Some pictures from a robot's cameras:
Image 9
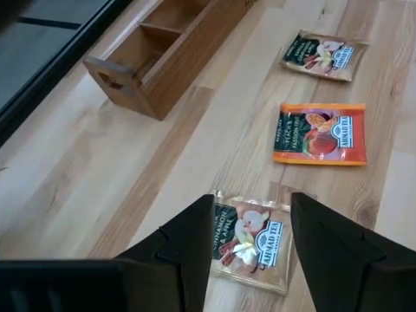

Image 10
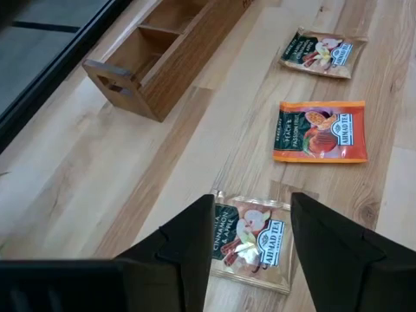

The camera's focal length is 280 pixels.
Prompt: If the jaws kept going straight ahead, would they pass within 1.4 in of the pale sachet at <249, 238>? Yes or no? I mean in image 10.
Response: no

